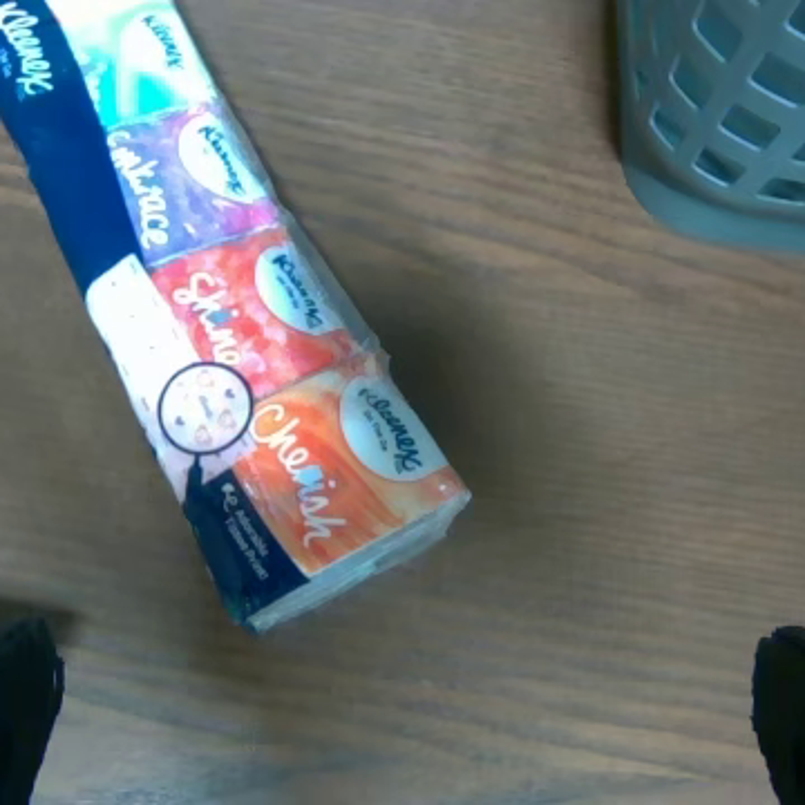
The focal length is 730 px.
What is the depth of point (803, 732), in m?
0.084
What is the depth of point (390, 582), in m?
0.251
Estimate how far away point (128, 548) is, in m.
0.244
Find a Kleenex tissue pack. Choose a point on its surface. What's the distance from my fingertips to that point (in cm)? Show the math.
Where the fingertips would meet: at (399, 659), depth ≈ 9.5 cm
Kleenex tissue pack: at (213, 358), depth ≈ 21.0 cm
Ahead = object depth - fingertip depth = 21.0 - 9.5 = 11.5 cm
Right of the fingertips ≈ -5.5 cm
Down from the fingertips ≈ -4.6 cm
Distance = √(ahead² + right² + down²) = √(11.5² + (-5.5)² + (-4.6)²) = 13.6 cm
